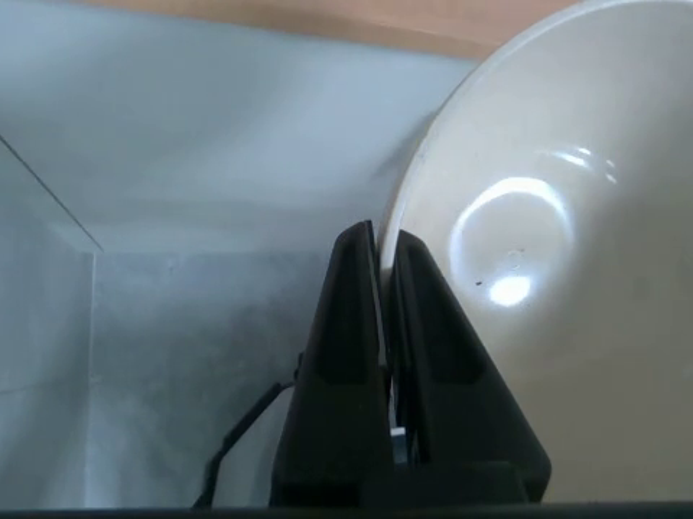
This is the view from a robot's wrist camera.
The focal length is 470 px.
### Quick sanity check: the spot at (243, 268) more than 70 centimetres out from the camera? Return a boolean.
True

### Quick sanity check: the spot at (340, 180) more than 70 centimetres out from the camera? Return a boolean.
False

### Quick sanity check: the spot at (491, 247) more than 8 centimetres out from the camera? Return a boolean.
True

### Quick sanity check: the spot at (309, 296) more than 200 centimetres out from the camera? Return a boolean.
False

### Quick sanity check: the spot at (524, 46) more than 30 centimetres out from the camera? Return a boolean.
False

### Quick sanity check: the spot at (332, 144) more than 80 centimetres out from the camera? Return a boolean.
False

